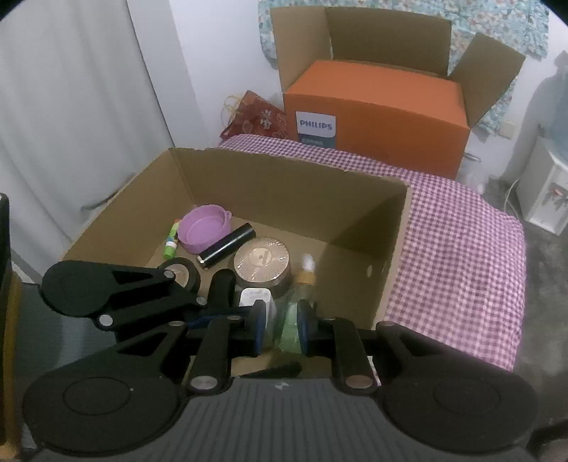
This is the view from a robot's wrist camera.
Of point (202, 143) and point (132, 238), the one in front from the camera's view is point (132, 238).
When point (393, 267) and point (497, 252) are compared by distance to the camera, the closer is point (393, 267).
Of point (97, 326) and point (183, 230), the one sitting further away is point (183, 230).
Point (441, 78) lies at roughly 25in from the camera.
The estimated distance from point (497, 252) to point (393, 267) is 9in.
